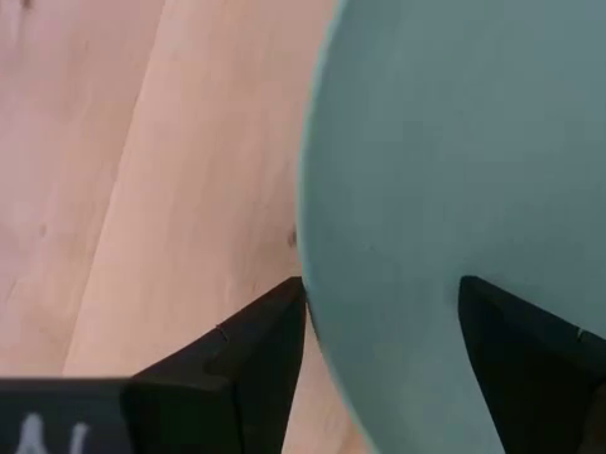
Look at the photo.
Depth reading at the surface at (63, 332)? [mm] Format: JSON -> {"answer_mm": 146}
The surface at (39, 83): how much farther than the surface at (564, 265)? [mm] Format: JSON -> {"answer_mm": 35}
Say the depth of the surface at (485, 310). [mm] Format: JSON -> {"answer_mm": 87}
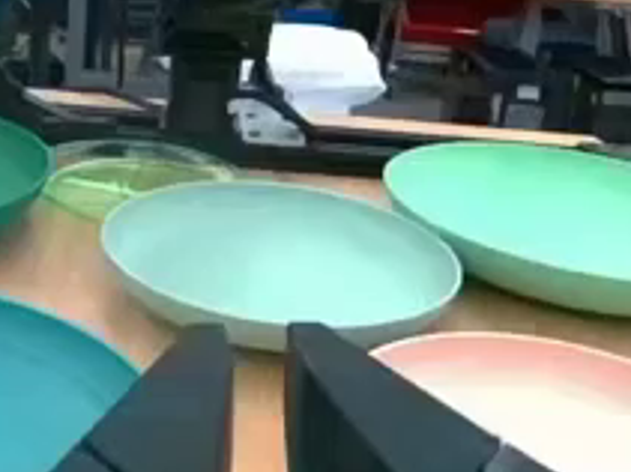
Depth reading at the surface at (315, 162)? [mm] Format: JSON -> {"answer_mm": 743}
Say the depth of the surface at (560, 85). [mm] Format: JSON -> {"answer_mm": 3004}
